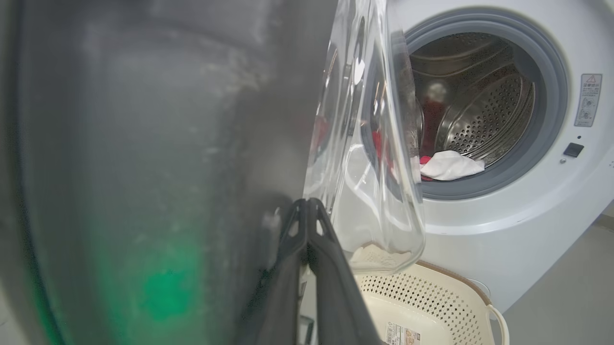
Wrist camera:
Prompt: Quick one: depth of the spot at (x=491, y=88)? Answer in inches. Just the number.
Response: 23.7

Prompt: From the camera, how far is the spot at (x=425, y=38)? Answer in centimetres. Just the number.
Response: 36.9

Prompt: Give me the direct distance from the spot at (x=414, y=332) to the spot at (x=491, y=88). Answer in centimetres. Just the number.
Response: 64.4

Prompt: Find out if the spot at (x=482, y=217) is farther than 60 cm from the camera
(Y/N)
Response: N

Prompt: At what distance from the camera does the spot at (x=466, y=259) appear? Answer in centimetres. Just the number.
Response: 49.5

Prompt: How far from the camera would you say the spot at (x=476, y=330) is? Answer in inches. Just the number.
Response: 18.0

